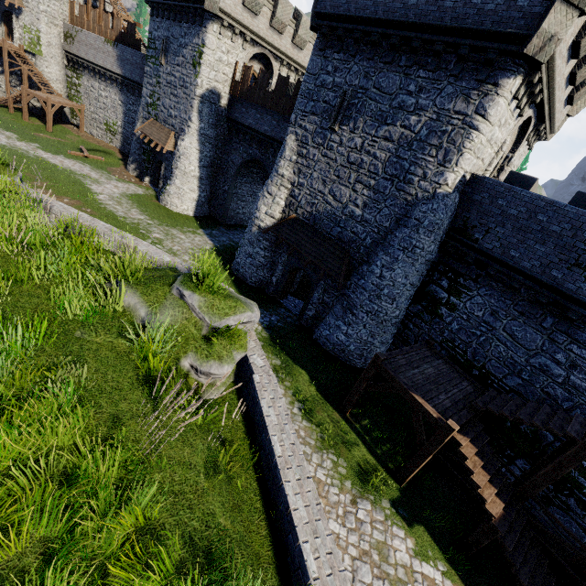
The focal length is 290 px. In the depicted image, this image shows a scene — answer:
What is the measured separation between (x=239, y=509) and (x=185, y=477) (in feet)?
2.99

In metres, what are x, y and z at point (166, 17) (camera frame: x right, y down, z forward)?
(-9.94, -21.57, 22.97)

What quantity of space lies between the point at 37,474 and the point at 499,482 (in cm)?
1159

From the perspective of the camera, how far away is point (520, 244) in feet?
37.0

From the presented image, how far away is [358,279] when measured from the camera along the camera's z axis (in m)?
14.4

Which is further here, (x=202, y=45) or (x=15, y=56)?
(x=15, y=56)

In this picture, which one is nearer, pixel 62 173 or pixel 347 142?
pixel 347 142

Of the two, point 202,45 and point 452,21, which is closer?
point 452,21

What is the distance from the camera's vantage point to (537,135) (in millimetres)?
15688

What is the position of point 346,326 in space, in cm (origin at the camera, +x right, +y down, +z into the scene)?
(270, 168, 1475)

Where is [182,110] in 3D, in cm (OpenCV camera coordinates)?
(-881, -1459, 2341)

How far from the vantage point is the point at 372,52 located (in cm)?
1292

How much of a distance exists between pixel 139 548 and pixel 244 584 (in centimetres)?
123

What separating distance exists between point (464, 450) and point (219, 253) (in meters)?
18.3

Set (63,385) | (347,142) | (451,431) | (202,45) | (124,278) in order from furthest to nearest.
(202,45) → (347,142) → (451,431) → (124,278) → (63,385)

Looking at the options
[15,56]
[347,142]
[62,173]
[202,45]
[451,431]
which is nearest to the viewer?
[451,431]

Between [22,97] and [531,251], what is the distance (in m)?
45.5

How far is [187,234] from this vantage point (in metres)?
22.4

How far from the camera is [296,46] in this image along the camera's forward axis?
24406 mm

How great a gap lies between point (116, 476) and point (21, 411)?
4.62 ft

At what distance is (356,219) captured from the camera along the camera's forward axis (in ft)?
47.9

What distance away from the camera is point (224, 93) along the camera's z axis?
912 inches

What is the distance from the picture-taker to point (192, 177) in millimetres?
24672
